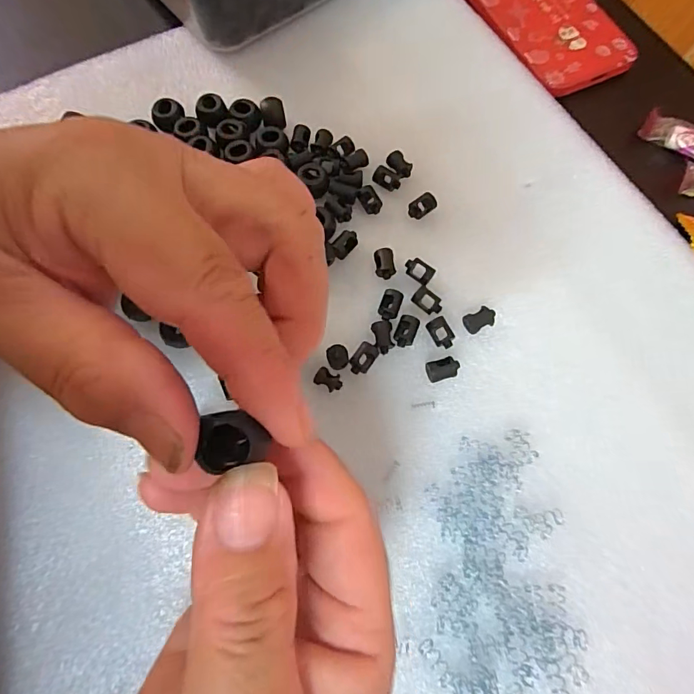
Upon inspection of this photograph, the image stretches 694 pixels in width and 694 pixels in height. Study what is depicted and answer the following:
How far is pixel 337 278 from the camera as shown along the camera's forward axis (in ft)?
0.731

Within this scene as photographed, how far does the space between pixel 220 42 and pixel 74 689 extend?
0.325 meters

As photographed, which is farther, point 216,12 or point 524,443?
point 216,12

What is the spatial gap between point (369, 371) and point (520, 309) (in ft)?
0.273

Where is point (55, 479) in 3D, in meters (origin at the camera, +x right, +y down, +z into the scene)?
(-0.125, 0.056, 0.197)

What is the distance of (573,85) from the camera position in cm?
26.2

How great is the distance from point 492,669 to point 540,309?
6.06 inches

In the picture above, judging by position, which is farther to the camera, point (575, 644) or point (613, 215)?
point (613, 215)

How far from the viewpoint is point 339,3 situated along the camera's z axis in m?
0.273

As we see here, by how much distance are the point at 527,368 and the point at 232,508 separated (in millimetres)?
160

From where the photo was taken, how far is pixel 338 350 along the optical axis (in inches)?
8.00

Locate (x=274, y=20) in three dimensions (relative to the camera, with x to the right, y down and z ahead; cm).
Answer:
(-4.4, -20.2, 26.1)

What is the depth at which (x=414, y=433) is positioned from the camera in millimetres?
203

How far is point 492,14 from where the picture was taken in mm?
275

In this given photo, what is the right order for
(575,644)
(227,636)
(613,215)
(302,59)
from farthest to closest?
1. (302,59)
2. (613,215)
3. (575,644)
4. (227,636)

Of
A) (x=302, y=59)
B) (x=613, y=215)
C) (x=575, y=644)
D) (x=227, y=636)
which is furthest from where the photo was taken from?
(x=302, y=59)

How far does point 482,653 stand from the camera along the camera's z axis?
7.02 inches

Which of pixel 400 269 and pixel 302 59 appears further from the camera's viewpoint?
pixel 302 59

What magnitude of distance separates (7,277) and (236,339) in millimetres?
52

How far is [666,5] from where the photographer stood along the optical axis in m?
0.271

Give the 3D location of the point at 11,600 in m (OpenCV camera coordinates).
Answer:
(-0.133, 0.100, 0.186)

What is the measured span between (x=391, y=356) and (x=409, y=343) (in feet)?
0.035

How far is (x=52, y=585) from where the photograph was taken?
187 mm
